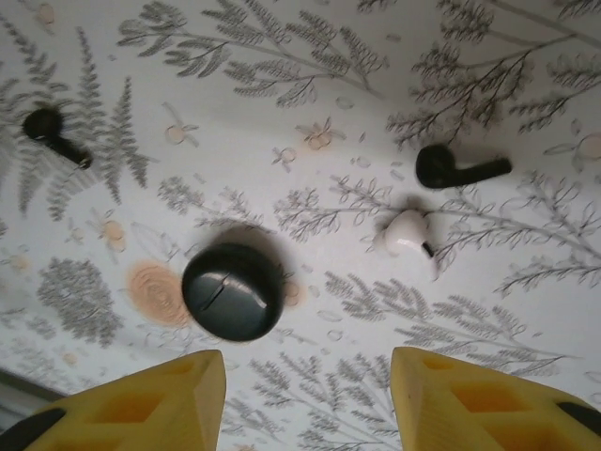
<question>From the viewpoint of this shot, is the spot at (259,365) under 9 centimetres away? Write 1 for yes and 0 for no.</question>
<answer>0</answer>
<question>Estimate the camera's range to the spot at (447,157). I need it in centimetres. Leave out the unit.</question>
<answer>13.1</answer>
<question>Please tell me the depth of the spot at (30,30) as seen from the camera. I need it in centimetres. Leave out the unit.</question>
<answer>15.9</answer>
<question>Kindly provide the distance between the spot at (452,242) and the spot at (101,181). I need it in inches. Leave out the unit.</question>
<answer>6.5</answer>
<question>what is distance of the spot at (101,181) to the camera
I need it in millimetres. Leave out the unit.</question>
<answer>181</answer>
